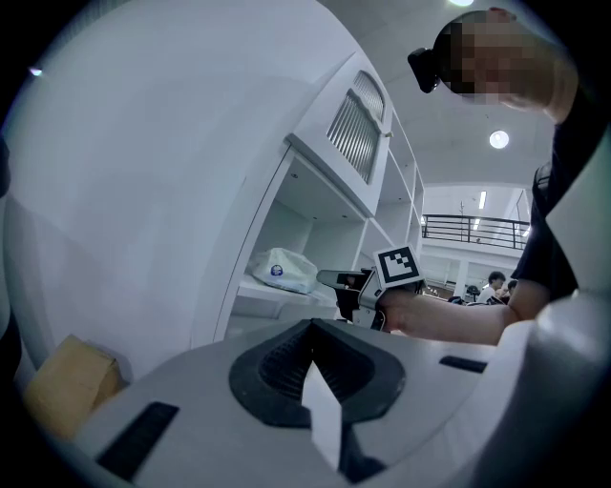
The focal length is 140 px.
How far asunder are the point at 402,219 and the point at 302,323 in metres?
0.79

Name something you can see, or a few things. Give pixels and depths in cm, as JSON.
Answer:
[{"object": "pack", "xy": [282, 270], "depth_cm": 26.5}]

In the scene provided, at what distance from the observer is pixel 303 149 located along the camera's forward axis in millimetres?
223

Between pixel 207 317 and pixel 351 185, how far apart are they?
1.200 feet

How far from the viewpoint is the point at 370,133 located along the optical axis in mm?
347

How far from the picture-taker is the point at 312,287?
0.31 metres

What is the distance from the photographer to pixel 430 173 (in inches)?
155.14

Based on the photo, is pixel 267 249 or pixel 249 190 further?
pixel 267 249

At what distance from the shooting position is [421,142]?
130.80 inches

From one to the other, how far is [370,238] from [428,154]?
5717 mm

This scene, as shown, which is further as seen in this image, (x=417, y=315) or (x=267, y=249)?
(x=267, y=249)

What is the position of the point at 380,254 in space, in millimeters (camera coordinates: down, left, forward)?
(15, -117, 216)

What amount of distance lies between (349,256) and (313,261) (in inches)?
5.44

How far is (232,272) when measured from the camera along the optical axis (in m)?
0.19

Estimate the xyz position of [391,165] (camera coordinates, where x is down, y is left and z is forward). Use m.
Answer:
(-0.339, -0.354, 0.508)

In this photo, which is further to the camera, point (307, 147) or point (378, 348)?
point (307, 147)

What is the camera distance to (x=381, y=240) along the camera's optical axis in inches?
20.53

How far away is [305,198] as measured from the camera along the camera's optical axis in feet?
1.23
